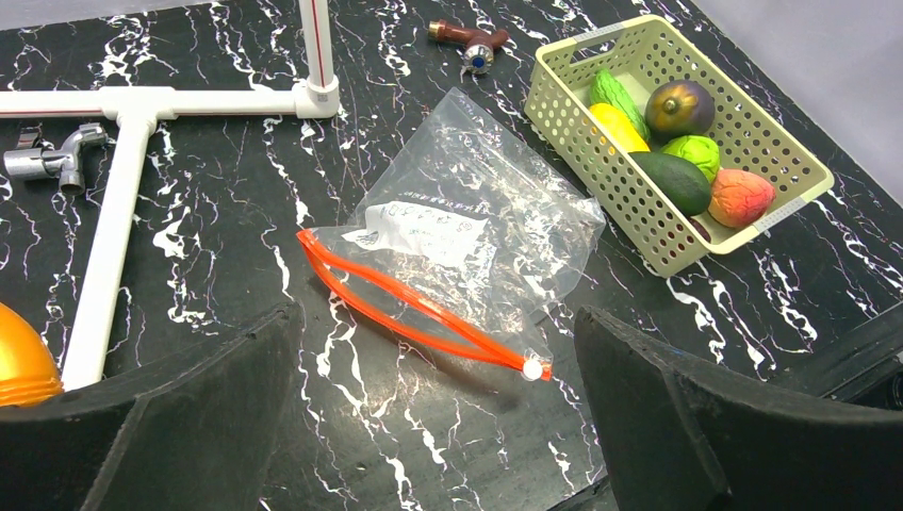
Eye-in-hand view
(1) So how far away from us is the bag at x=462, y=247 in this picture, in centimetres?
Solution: Roughly 36.3 cm.
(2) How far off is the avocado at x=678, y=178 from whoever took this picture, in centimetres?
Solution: Roughly 44.7 cm.
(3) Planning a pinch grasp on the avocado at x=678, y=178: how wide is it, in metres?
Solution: Roughly 0.039 m.
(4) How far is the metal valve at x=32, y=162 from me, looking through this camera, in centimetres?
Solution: Roughly 42.9 cm.
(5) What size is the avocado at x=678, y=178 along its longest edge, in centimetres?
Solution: Roughly 7.5 cm.
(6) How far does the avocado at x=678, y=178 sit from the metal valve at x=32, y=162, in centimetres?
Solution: Roughly 61.9 cm.
